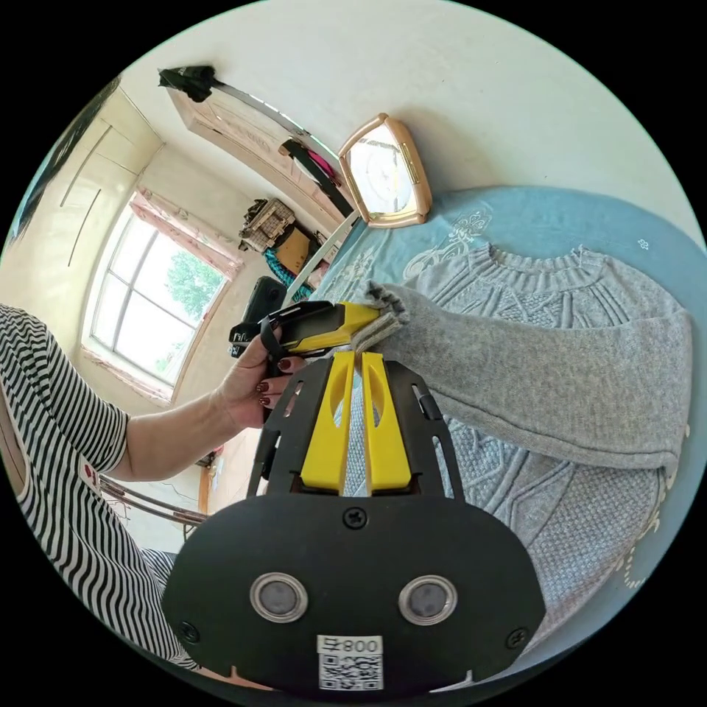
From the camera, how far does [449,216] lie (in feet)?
1.964

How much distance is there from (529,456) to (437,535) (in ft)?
0.959

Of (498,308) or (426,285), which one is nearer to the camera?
(498,308)

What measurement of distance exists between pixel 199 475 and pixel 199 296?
3978mm

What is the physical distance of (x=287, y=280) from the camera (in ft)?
9.147

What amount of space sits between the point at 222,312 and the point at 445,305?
162.52 inches

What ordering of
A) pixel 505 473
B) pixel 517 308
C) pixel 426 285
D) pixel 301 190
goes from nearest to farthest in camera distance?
pixel 505 473 < pixel 517 308 < pixel 426 285 < pixel 301 190

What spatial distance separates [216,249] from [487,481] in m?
4.180

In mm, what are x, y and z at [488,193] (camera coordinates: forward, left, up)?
(501, -466, 587)

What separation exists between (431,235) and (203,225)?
369.2 centimetres

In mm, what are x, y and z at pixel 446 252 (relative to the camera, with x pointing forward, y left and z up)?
(547, -272, 324)

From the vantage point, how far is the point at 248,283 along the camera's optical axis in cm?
340.2

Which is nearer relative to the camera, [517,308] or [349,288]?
[517,308]

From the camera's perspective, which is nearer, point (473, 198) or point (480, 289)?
point (480, 289)

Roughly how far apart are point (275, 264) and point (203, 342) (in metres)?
2.266

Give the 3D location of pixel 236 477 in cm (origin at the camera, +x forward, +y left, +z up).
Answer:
(264.0, 193.6, -188.9)

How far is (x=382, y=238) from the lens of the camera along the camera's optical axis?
0.892 m

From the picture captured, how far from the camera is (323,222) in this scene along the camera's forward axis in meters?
2.192

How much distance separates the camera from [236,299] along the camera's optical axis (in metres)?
3.428

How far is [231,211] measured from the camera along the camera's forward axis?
252.7 cm

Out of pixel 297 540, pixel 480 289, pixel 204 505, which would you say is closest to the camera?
pixel 297 540

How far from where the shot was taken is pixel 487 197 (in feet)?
1.637

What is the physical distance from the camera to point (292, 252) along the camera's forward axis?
2685mm
